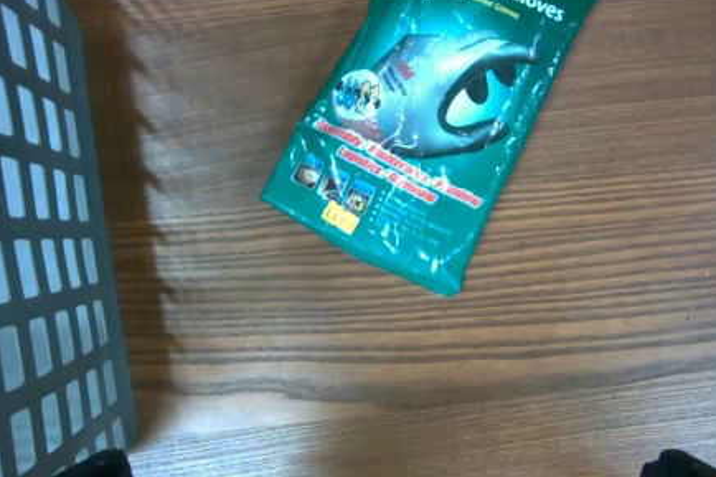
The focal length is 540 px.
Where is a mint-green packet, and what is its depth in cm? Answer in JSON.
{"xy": [396, 164], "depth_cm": 33.5}
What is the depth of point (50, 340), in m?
0.250
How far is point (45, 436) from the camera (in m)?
0.237
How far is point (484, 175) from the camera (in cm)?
34.0
